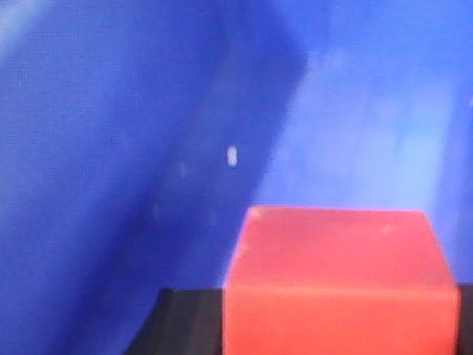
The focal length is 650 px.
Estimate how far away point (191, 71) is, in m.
0.472
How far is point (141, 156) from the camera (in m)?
0.416
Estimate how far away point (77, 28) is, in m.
0.341
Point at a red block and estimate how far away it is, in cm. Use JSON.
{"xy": [343, 296], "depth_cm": 9.4}
